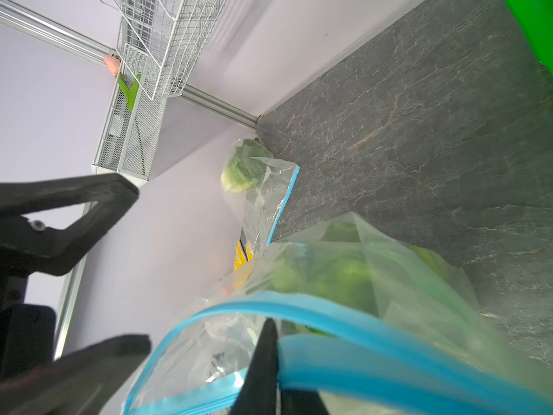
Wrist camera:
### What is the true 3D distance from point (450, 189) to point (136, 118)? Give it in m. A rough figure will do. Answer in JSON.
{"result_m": 0.56}

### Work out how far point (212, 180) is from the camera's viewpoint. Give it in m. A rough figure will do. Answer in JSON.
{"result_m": 0.74}

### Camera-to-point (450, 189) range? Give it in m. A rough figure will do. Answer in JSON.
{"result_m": 0.28}

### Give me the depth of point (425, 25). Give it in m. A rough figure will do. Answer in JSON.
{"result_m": 0.34}

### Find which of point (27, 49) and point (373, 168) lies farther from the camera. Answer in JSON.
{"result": "point (27, 49)"}

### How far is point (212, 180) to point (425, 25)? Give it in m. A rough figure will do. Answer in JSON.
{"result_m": 0.61}

